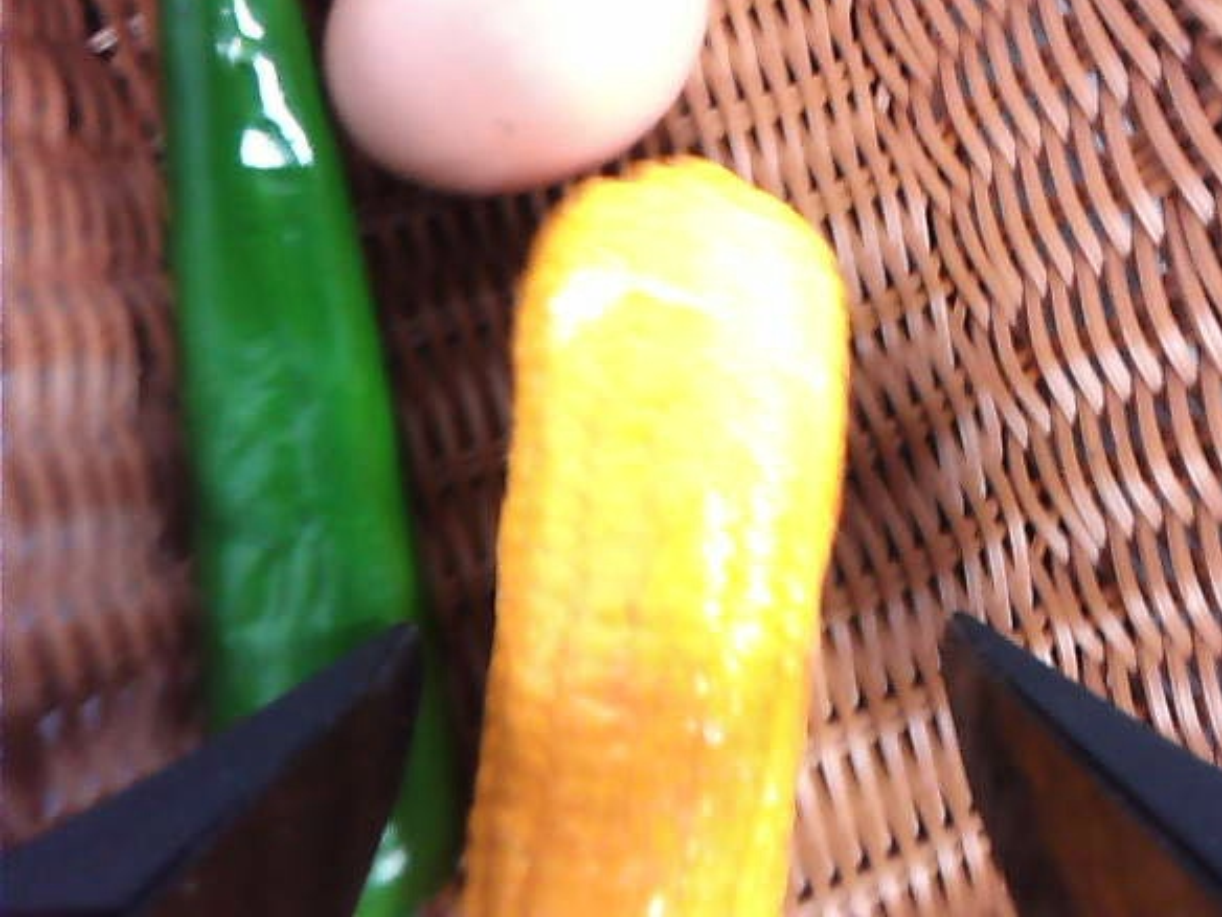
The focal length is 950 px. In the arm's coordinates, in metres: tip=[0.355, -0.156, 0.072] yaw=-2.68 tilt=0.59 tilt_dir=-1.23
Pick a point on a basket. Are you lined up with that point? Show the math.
Basket: at (1089, 331)
Going straight down, the gripper lands at: (692, 644)
Error right in the image: about 0.068 m
Error up in the image: about 0.050 m
Image right, in the arm's axes = (cos(yaw), sin(yaw)) = (cos(-2.68), sin(-2.68)) = (-0.895, -0.445)
Image up, in the arm's axes = (-sin(yaw), cos(yaw)) = (0.445, -0.895)
Move = error right * image right + error up * image up = 0.068 * (-0.895, -0.445) + 0.050 * (0.445, -0.895) = (-0.039, -0.075) m
Target = tip + move = (0.355, -0.156) + (-0.039, -0.075) = (0.316, -0.231) m
Distance to move = sqrt((-0.039)^2 + (-0.075)^2) = 0.085 m
Lined up (within 0.02 m)? 0.085 >= 0.02, so no
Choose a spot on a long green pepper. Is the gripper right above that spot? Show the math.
Long green pepper: at (283, 375)
Going straight down, the gripper lands at: (692, 644)
Error right in the image: about -0.057 m
Error up in the image: about 0.037 m
Image right, in the arm's axes = (cos(yaw), sin(yaw)) = (cos(-2.68), sin(-2.68)) = (-0.895, -0.445)
Image up, in the arm's axes = (-sin(yaw), cos(yaw)) = (0.445, -0.895)
Move = error right * image right + error up * image up = -0.057 * (-0.895, -0.445) + 0.037 * (0.445, -0.895) = (0.067, -0.008) m
Target = tip + move = (0.355, -0.156) + (0.067, -0.008) = (0.422, -0.164) m
Distance to move = sqrt(0.067^2 + (-0.008)^2) = 0.067 m
Lined up (within 0.02 m)? 0.067 >= 0.02, so no
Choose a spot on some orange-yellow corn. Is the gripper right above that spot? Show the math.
Orange-yellow corn: at (670, 543)
Going straight down, the gripper lands at: (692, 644)
Error right in the image: about -0.004 m
Error up in the image: about 0.013 m
Image right, in the arm's axes = (cos(yaw), sin(yaw)) = (cos(-2.68), sin(-2.68)) = (-0.895, -0.445)
Image up, in the arm's axes = (-sin(yaw), cos(yaw)) = (0.445, -0.895)
Move = error right * image right + error up * image up = -0.004 * (-0.895, -0.445) + 0.013 * (0.445, -0.895) = (0.009, -0.010) m
Target = tip + move = (0.355, -0.156) + (0.009, -0.010) = (0.364, -0.166) m
Distance to move = sqrt(0.009^2 + (-0.010)^2) = 0.013 m
Lined up (within 0.02 m)? 0.013 < 0.02, so yes
